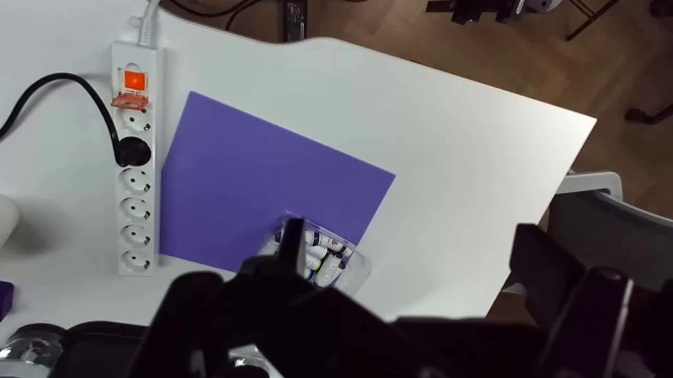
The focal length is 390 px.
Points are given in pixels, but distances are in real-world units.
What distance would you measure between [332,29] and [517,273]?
1189mm

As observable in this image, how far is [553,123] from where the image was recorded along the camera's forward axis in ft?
2.089

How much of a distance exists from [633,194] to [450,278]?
162.5cm

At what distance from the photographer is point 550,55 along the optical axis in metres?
1.415

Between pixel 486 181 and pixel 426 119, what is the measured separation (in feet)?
0.550

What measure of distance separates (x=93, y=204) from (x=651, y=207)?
2.327 meters

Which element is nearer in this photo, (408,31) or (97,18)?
(97,18)

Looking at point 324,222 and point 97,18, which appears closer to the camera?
point 97,18

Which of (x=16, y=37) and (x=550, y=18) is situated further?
(x=550, y=18)

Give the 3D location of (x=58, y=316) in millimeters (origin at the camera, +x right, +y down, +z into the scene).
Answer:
(-447, 201, 615)

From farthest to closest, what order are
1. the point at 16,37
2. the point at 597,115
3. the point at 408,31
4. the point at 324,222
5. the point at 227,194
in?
the point at 597,115 > the point at 408,31 > the point at 324,222 > the point at 227,194 > the point at 16,37

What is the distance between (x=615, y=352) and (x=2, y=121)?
625 mm

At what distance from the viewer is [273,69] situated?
51.1 cm

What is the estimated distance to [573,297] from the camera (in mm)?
97

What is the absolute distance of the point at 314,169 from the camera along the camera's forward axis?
0.585 meters

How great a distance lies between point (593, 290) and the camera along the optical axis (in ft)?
0.337

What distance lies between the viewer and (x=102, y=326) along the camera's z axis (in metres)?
0.620

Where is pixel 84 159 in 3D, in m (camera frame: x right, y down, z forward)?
(-0.338, -0.041, 0.514)

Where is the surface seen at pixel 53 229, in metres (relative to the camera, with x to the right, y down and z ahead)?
(-0.405, 0.055, 0.549)

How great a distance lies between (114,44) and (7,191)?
26.6cm

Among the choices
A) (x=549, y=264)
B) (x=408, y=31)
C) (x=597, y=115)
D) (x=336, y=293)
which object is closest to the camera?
(x=336, y=293)

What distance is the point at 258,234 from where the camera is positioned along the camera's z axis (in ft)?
2.022

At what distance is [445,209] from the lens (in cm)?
67.0
